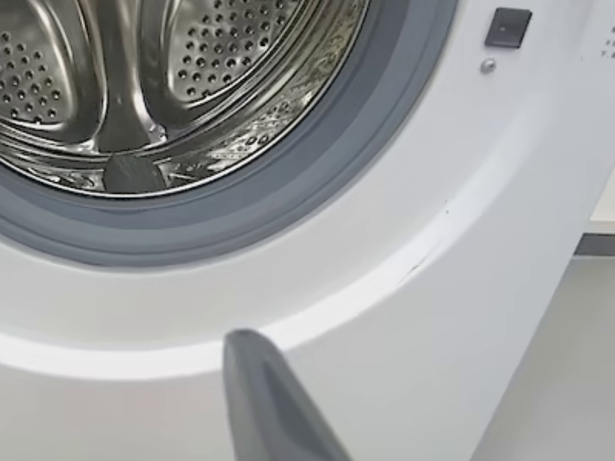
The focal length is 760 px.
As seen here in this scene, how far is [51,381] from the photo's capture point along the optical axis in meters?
0.49

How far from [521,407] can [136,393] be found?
615 mm

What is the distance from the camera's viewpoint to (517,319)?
582mm

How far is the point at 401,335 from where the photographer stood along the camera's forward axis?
55.6 centimetres

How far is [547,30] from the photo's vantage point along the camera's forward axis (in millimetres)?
493

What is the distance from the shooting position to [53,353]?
0.49 m

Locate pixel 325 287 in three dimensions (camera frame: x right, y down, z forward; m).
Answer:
(0.011, 0.040, 0.537)

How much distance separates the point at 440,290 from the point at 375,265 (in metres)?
0.05

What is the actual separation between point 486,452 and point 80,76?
0.61 metres

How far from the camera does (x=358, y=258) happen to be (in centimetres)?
53.3

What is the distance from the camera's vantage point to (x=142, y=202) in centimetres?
50.1

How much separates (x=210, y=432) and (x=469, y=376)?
19.8 cm

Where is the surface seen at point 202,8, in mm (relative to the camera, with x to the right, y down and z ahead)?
(-109, -227, 797)

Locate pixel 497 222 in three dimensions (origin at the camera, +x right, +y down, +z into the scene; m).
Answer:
(0.118, -0.003, 0.530)

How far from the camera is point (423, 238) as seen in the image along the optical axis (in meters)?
0.54

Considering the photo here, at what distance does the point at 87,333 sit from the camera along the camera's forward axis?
1.627 feet
